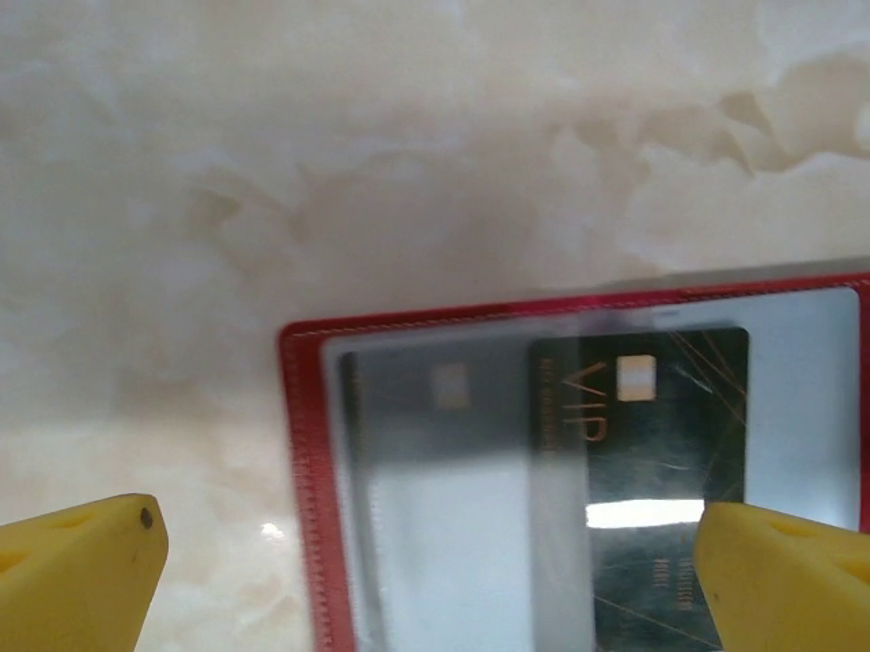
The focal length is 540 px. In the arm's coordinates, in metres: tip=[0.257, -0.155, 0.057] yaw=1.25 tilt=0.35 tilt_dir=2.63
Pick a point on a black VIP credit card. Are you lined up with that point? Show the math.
Black VIP credit card: at (666, 435)
Spot straight below the gripper: (418, 441)
Gap right in the image ≈ 0.063 m
Gap up in the image ≈ 0.003 m
Image right, in the arm's axes = (cos(yaw), sin(yaw)) = (cos(1.25), sin(1.25)) = (0.315, 0.949)
Image up, in the arm's axes = (-sin(yaw), cos(yaw)) = (-0.949, 0.315)
Move = gap right · image right + gap up · image up = 0.063 · (0.315, 0.949) + 0.003 · (-0.949, 0.315) = (0.017, 0.061) m
Target = tip + move = (0.257, -0.155) + (0.017, 0.061) = (0.274, -0.094) m
Distance to move = √(0.017² + 0.061²) = 0.063 m
Lined up (within 0.02 m)? 0.063 ≥ 0.02, so no
